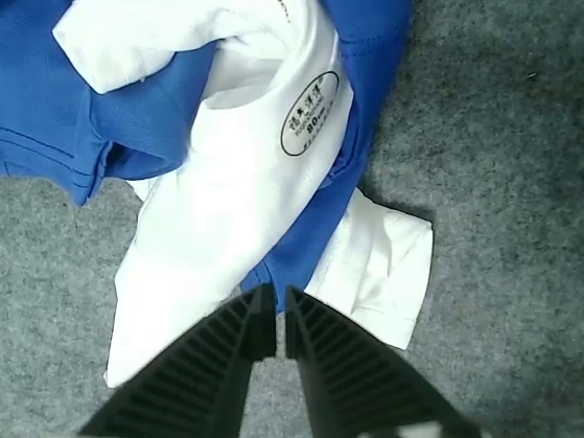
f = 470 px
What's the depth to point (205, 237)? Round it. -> 7 in
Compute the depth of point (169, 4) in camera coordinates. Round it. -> 6 in
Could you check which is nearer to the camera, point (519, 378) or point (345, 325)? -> point (345, 325)
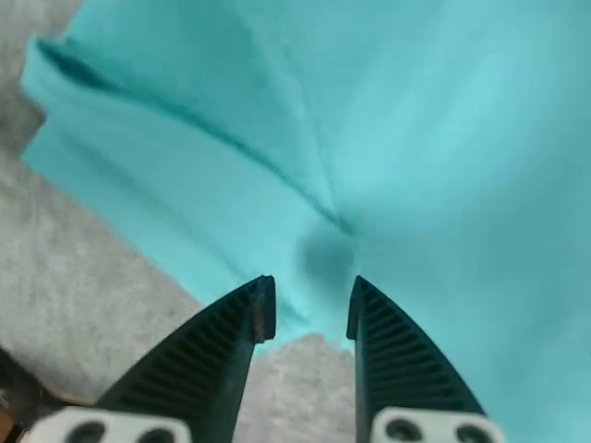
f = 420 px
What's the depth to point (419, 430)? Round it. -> 3 in
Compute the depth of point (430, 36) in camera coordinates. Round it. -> 4 in
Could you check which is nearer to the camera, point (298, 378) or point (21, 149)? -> point (21, 149)
